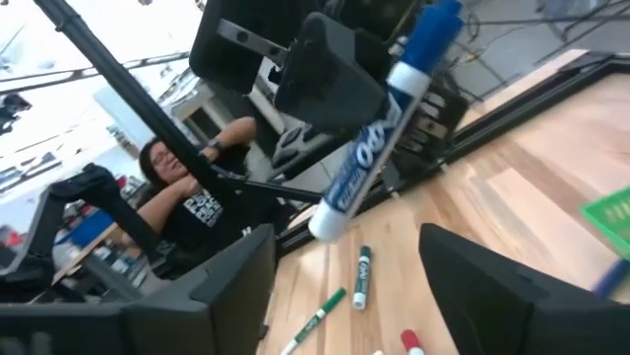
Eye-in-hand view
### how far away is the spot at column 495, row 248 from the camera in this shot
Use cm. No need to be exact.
around 40 cm

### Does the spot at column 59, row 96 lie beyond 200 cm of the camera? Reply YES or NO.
YES

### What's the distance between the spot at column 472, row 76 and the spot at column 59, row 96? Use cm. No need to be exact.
around 465 cm

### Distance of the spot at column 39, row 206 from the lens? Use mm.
around 603 mm

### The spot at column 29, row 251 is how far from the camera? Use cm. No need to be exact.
around 55 cm

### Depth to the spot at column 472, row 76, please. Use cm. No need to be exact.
around 296 cm

